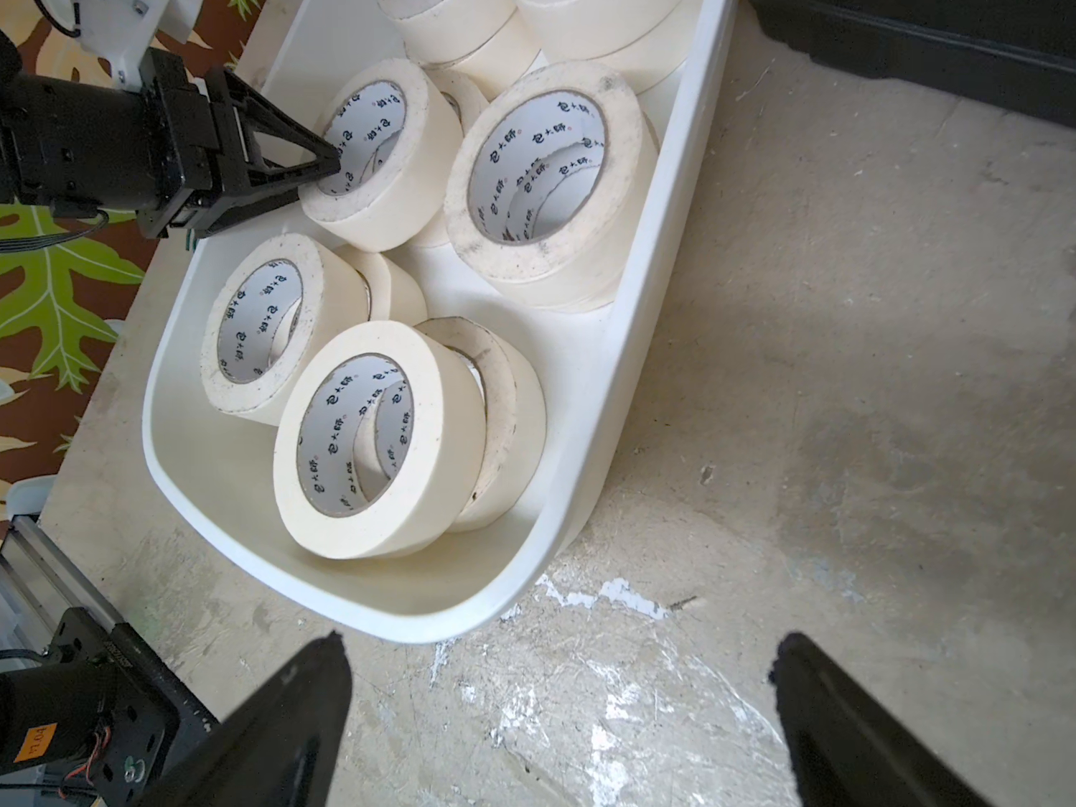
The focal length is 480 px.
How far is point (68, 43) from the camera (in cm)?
52.4
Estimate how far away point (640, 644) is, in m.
0.236
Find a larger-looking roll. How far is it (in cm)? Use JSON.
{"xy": [587, 4], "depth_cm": 26.5}
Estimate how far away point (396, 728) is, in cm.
28.0
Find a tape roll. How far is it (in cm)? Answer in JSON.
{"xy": [549, 181], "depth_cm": 32.4}
